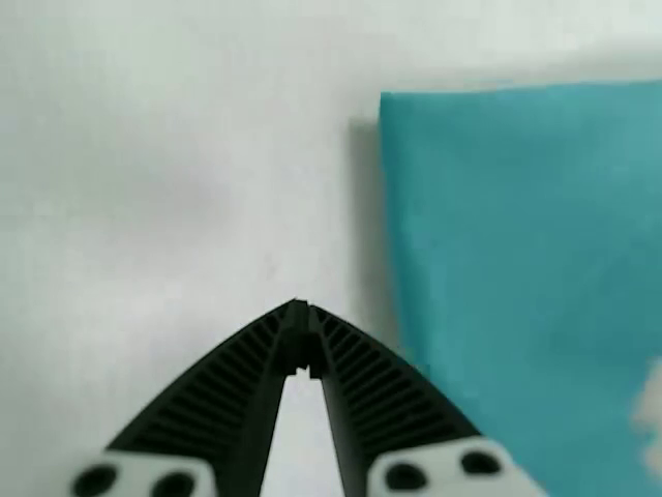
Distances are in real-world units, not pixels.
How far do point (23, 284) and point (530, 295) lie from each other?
7.65 inches

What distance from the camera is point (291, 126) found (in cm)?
16.9

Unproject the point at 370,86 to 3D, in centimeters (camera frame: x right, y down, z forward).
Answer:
(1.4, -5.8, 16.7)

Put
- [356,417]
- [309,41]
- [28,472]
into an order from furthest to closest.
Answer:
[28,472] → [309,41] → [356,417]

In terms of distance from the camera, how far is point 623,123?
0.17m

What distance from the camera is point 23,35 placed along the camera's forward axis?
6.51 inches

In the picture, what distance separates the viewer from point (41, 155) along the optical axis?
172 mm

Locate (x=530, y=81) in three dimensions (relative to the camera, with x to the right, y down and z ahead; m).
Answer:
(0.070, -0.059, 0.166)

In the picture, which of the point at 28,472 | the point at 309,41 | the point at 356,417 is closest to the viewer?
the point at 356,417

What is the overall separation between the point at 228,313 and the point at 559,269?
12.7cm

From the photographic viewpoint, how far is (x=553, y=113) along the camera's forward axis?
0.546ft

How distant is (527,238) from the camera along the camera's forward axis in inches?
6.88

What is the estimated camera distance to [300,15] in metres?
0.16

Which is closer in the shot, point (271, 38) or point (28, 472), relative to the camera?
point (271, 38)

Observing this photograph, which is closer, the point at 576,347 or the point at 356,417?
the point at 356,417

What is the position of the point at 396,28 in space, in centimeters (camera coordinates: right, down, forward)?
(2.3, -7.6, 16.3)

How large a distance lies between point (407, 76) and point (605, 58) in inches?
2.75

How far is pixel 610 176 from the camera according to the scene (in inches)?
6.72

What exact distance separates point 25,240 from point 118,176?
0.04 meters

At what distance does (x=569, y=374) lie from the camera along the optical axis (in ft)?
0.61

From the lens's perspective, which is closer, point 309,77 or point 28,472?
point 309,77

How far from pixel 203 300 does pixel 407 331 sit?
3.13 inches

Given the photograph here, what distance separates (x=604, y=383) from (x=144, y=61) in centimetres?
21.2
